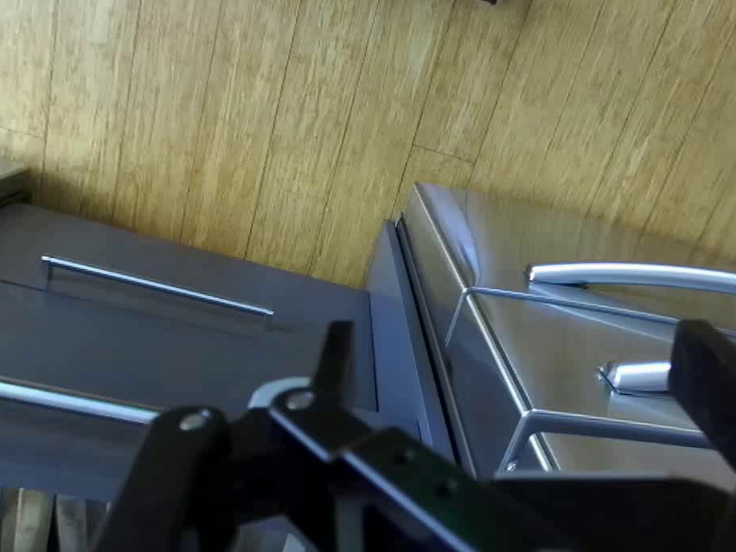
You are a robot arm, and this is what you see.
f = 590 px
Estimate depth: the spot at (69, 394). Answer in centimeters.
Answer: 42.7 cm.
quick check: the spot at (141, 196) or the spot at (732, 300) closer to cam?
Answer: The spot at (732, 300).
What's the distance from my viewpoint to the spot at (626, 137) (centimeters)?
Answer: 119.8 cm.
